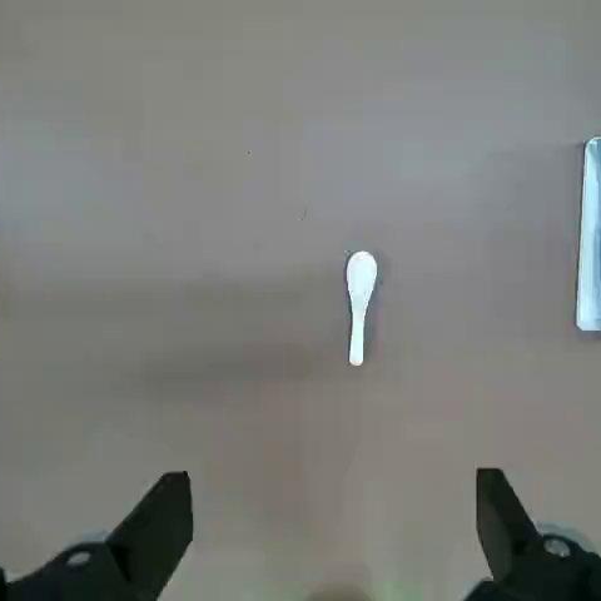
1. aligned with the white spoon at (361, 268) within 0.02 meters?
No.
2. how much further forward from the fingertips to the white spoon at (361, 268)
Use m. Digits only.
0.445
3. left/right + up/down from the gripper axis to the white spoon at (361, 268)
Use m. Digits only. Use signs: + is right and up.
0.003, 0.045
